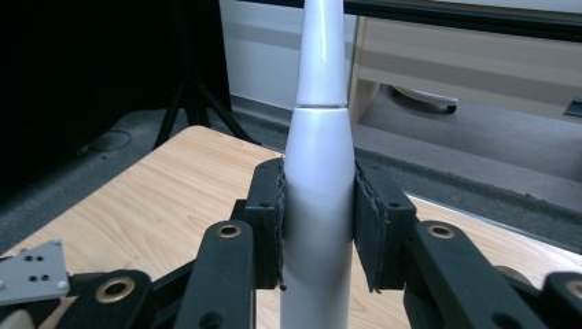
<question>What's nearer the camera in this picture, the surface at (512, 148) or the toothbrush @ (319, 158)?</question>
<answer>The toothbrush @ (319, 158)</answer>
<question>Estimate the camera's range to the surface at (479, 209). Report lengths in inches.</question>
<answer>45.5 in</answer>
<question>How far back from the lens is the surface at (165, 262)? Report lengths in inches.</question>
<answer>14.2 in</answer>
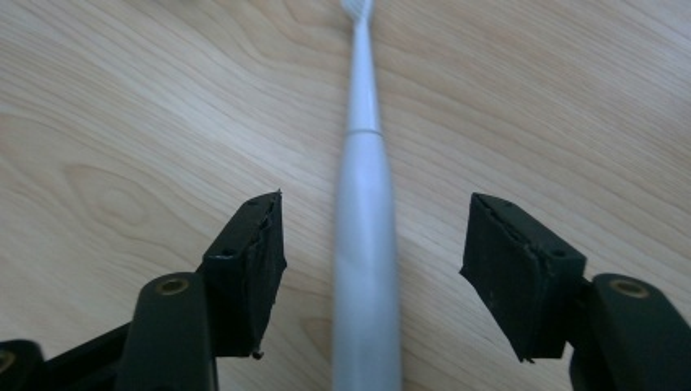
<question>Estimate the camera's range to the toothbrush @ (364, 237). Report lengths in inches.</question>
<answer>5.3 in</answer>
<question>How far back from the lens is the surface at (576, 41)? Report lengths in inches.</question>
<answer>6.9 in</answer>
